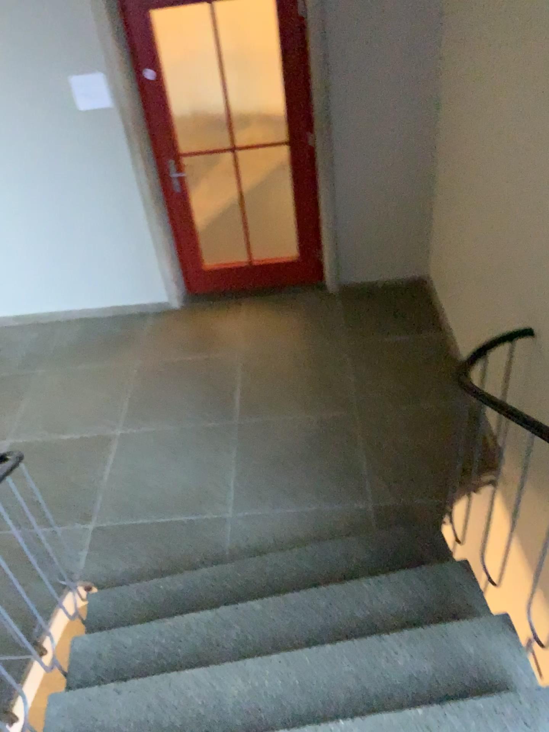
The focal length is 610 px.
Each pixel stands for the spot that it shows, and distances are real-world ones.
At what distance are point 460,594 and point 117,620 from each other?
4.59ft

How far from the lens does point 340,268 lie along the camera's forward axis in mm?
4496

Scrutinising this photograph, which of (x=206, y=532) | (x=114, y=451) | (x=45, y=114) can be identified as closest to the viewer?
(x=206, y=532)

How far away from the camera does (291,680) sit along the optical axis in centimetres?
201

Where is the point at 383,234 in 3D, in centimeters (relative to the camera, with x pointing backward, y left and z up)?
(-436, -78, 88)

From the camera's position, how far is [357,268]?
14.8 ft

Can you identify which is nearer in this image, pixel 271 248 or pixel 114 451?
pixel 114 451

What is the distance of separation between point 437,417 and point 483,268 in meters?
0.88

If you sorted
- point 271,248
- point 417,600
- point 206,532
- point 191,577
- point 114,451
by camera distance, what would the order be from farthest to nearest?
point 271,248 > point 114,451 > point 206,532 > point 191,577 > point 417,600

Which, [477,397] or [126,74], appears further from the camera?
[126,74]

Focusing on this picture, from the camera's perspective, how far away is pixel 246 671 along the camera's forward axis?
2.07 metres

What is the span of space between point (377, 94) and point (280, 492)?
248 cm

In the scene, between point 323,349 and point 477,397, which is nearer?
point 477,397

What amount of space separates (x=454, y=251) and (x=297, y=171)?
1.23 meters

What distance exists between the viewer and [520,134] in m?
2.52

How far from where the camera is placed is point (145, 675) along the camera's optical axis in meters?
2.26

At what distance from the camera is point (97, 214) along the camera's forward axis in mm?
4270

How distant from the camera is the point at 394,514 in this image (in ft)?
9.84

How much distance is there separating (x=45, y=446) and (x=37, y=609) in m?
1.08

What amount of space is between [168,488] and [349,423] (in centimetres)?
109

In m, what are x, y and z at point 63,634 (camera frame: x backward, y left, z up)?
(-2.50, 0.86, -1.13)

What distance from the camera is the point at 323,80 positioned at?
3.74 m

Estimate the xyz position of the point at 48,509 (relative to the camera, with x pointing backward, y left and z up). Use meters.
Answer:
(-3.29, 1.21, -0.81)
